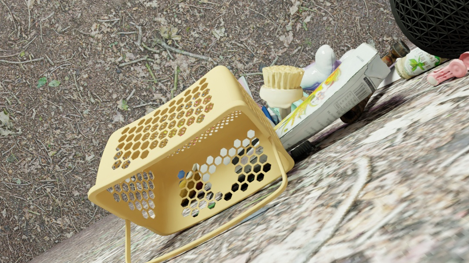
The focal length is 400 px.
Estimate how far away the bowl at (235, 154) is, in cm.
59.2
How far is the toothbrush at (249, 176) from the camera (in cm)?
50.6
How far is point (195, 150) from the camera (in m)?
0.653
